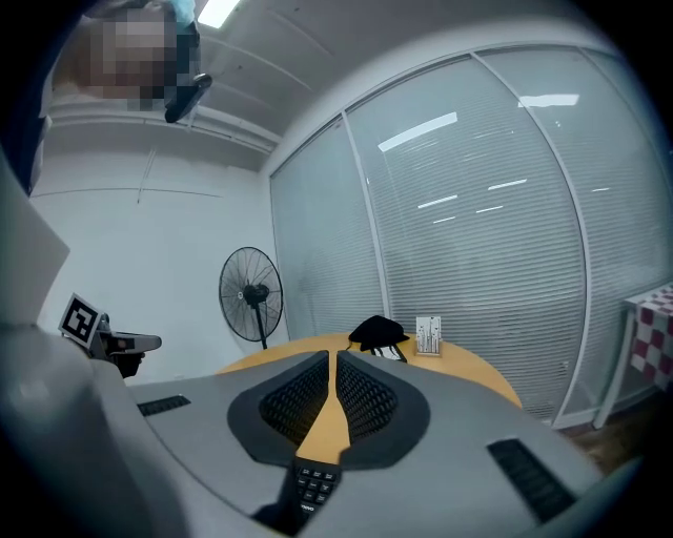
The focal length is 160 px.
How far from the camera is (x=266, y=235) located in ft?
5.234

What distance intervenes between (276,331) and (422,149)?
1.845 metres

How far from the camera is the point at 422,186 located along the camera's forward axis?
72.3 cm

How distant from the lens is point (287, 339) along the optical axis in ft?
4.967

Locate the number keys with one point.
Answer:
(314,483)

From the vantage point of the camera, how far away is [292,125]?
1347 mm

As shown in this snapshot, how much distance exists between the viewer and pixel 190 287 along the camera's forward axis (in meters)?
1.082

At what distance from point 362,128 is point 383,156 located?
0.326 metres

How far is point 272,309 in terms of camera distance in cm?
125.0

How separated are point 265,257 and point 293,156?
3.488ft

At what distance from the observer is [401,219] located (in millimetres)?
812

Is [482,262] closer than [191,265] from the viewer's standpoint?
Yes

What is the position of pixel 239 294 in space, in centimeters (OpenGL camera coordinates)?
(-78.9, -19.2, -116.7)

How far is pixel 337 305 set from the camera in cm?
112.7

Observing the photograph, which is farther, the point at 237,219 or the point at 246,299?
the point at 237,219

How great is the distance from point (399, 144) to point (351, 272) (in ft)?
2.818

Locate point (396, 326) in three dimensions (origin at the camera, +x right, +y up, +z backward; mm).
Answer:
(288, -263, -709)

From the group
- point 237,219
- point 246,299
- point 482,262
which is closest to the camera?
point 482,262
